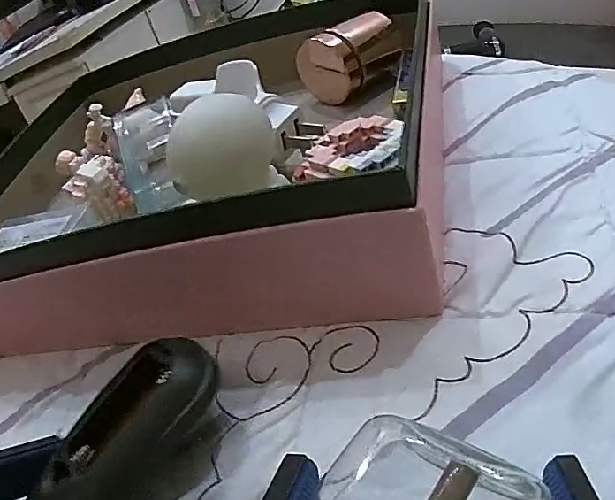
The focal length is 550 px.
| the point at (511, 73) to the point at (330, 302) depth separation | 0.119 meters |
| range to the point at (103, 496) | 0.139 meters |
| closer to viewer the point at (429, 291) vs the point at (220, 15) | the point at (429, 291) |
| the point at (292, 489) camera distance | 0.098 meters |
